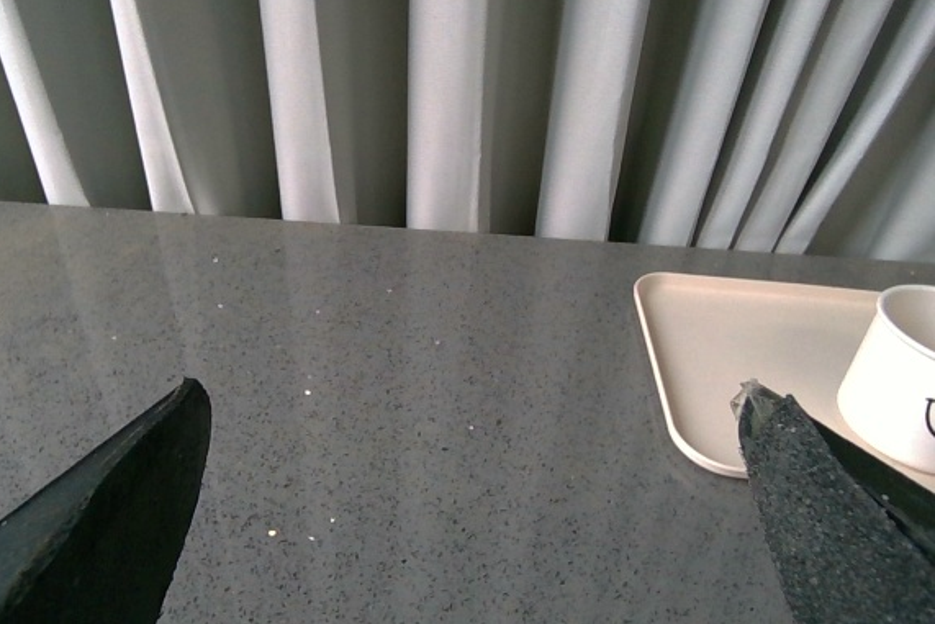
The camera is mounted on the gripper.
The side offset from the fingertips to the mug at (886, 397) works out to 27cm to the right.
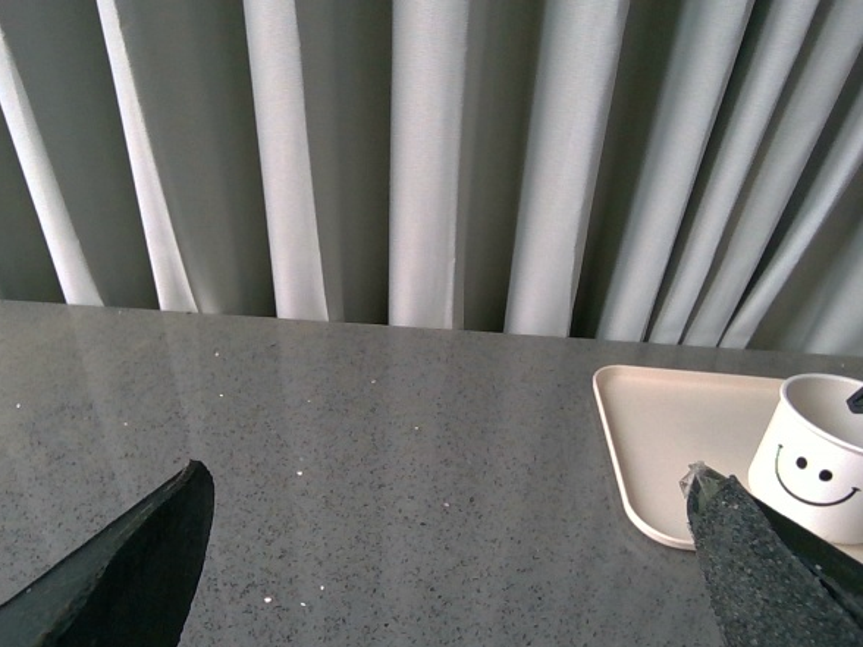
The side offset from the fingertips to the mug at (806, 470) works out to 27cm to the right.
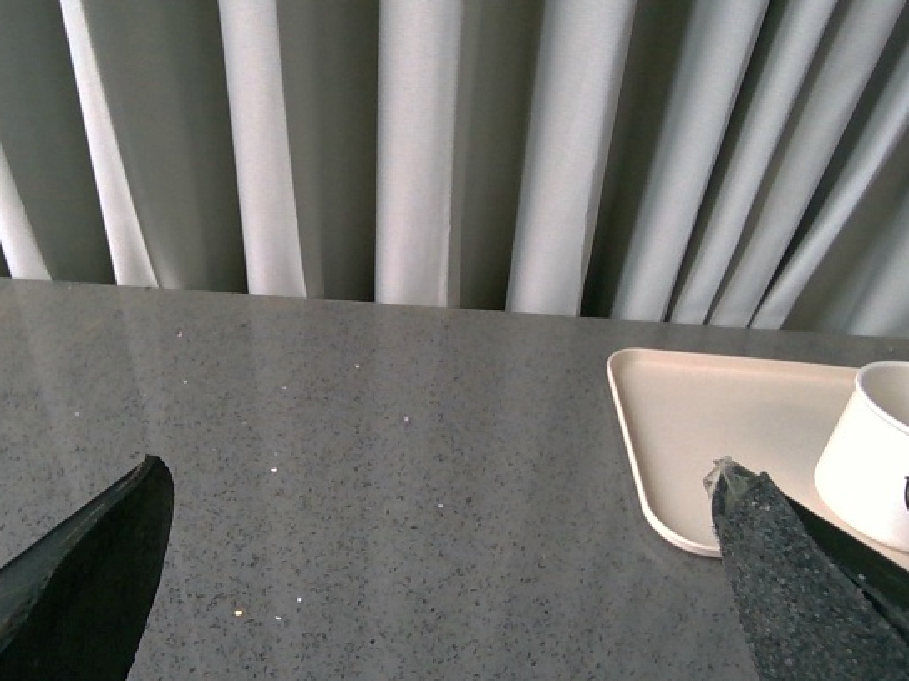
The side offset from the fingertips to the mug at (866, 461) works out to 27cm to the right.
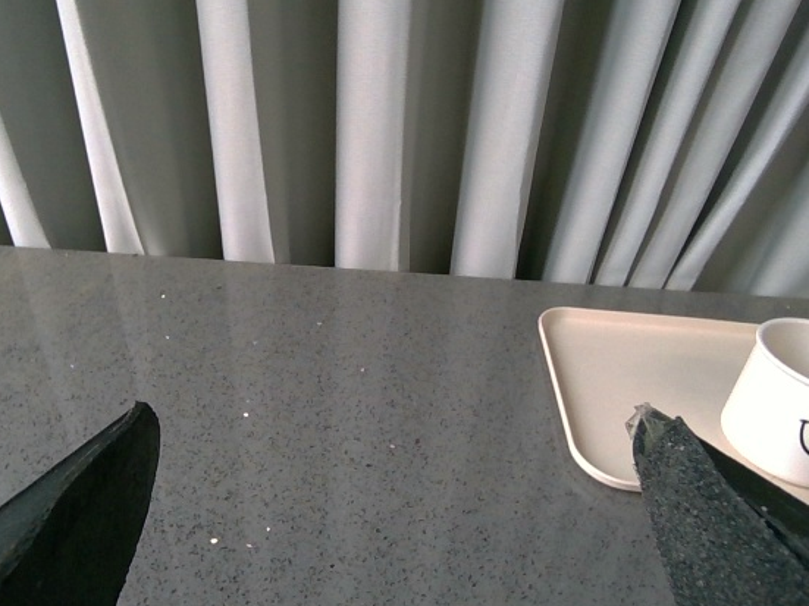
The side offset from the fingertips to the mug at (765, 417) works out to 27cm to the right.
